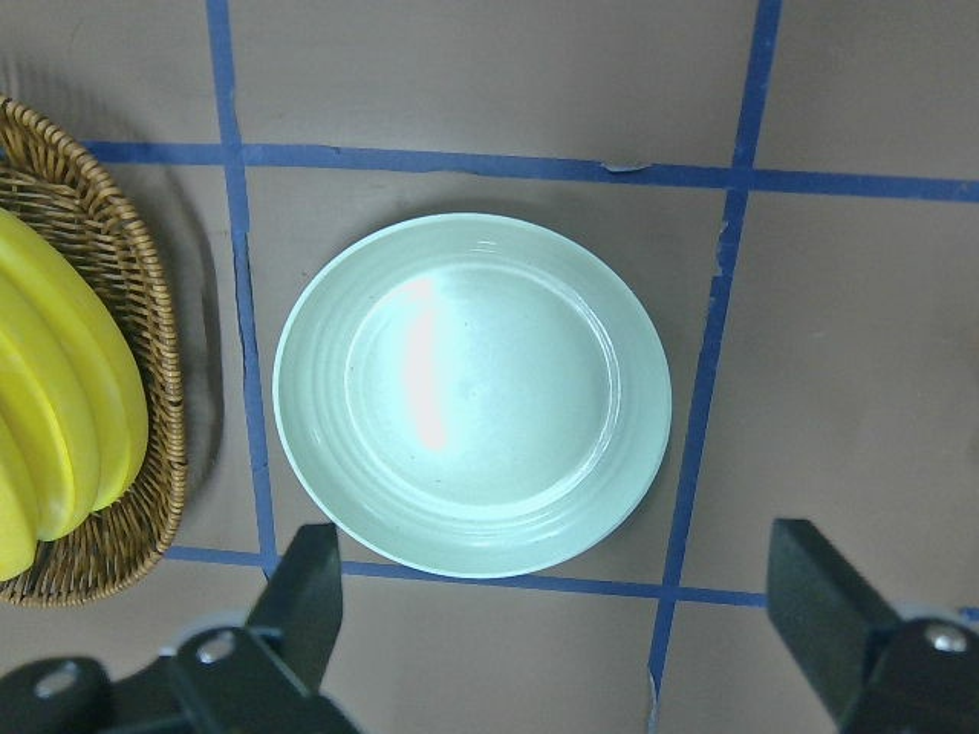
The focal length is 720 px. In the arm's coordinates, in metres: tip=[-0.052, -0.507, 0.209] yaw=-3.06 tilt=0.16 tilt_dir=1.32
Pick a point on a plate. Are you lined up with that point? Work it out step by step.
Plate: pixel (470, 378)
Going straight down, the gripper lands at: (555, 299)
Offset right in the image ≈ -0.044 m
Offset up in the image ≈ -0.043 m
Image right, in the arm's axes = (cos(yaw), sin(yaw)) = (cos(-3.06), sin(-3.06)) = (-0.997, -0.082)
Image up, in the arm's axes = (-sin(yaw), cos(yaw)) = (0.082, -0.997)
Move = offset right × image right + offset up × image up = -0.044 × (-0.997, -0.082) + (-0.043) × (0.082, -0.997) = (0.040, 0.046) m
New position = tip + move = (-0.052, -0.507) + (0.040, 0.046) = (-0.012, -0.461) m
Distance to move = √(0.040² + 0.046²) = 0.061 m
Lined up (within 0.02 m)? 0.061 ≥ 0.02, so no
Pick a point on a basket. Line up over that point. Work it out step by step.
Basket: pixel (55, 187)
Going straight down, the gripper lands at: (555, 299)
Offset right in the image ≈ -0.237 m
Offset up in the image ≈ 0.058 m
Image right, in the arm's axes = (cos(yaw), sin(yaw)) = (cos(-3.06), sin(-3.06)) = (-0.997, -0.082)
Image up, in the arm's axes = (-sin(yaw), cos(yaw)) = (0.082, -0.997)
Move = offset right × image right + offset up × image up = -0.237 × (-0.997, -0.082) + 0.058 × (0.082, -0.997) = (0.241, -0.038) m
New position = tip + move = (-0.052, -0.507) + (0.241, -0.038) = (0.189, -0.545) m
Distance to move = √(0.241² + (-0.038)²) = 0.244 m
Lined up before the move (within 0.02 m)? 0.244 ≥ 0.02, so no
